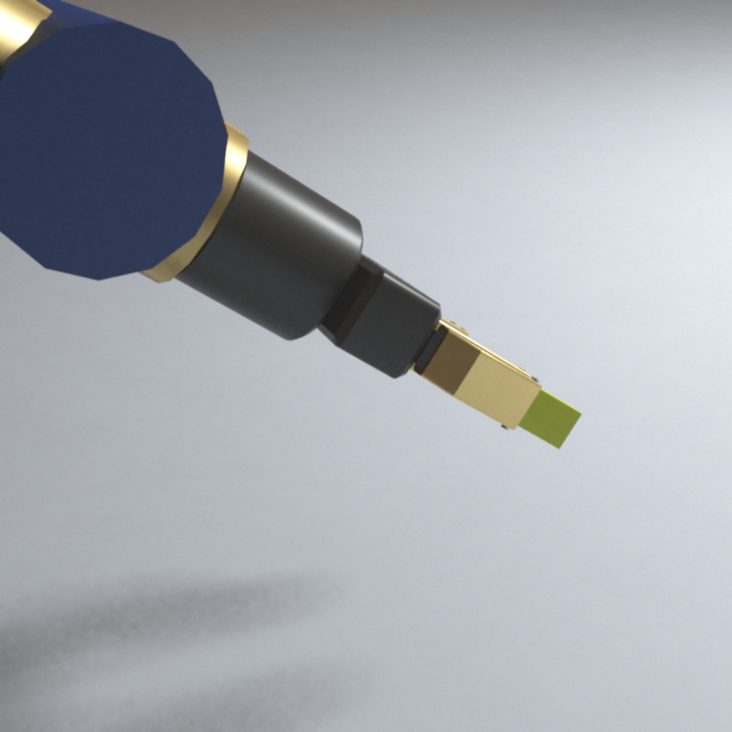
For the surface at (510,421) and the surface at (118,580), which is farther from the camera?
the surface at (118,580)
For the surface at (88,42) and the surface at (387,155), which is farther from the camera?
the surface at (387,155)
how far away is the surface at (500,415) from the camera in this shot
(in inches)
21.9 inches
